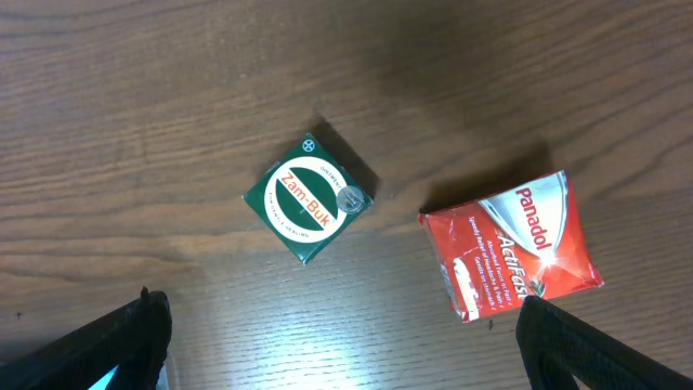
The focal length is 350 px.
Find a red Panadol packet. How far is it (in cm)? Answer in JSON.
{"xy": [511, 246], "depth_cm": 20.7}
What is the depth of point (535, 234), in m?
0.206
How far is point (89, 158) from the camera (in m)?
0.279
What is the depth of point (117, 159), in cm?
27.6
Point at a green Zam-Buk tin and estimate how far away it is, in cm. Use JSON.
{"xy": [309, 195], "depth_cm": 23.0}
